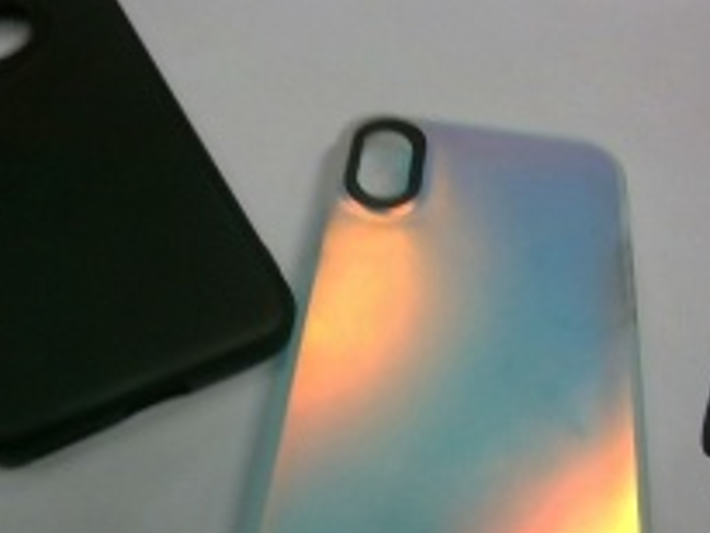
(1) Estimate the distance from the camera to point (455, 524). (in centimetres) A rough figure will do.
Solution: 15 cm
(2) What distance separates point (60, 337) from the camera? (in centimetres) A rough figure will do.
Solution: 16 cm
(3) How far from the camera would you say point (5, 493) is? (in centimetres) A rough figure will do.
Solution: 15 cm
(4) What's the z-distance of point (465, 19) from the camera? (in centimetres) A rough figure will do.
Solution: 25 cm
(5) the depth at point (77, 230)? (in centimetres) A rough figure will do.
Solution: 18 cm
(6) Looking at this photo, what's the depth of point (230, 513)? (in centimetres) A rough figure will do.
Solution: 15 cm
(7) distance from camera to point (365, 455)? (in centimetres) A rough figure will do.
Solution: 16 cm
(8) How far is point (465, 19) away from point (230, 513)? (in centimetres) A rough figure will do.
Solution: 17 cm
